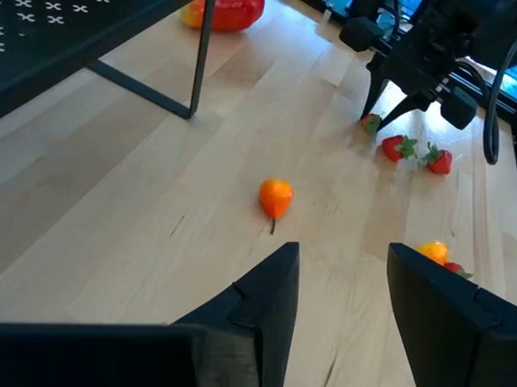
- Am I, at my fingertips, closer than 16 centimetres to the thin dark bar at pixel column 105, row 69?
Options: Yes | No
- No
- Am I, at my fingertips, closer than 20 centimetres to the orange fruit at pixel column 432, row 248?
Options: Yes | No
- No
